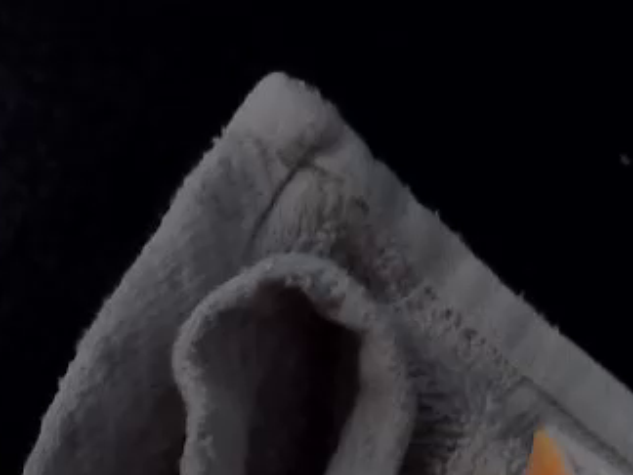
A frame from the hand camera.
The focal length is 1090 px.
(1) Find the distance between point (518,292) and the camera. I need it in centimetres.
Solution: 20.6 centimetres
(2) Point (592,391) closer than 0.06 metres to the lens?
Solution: No
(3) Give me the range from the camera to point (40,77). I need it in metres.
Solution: 0.286 metres
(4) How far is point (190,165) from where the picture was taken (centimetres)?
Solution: 25.1 centimetres
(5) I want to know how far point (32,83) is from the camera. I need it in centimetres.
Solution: 28.5 centimetres
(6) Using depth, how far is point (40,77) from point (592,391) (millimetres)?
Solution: 195 millimetres
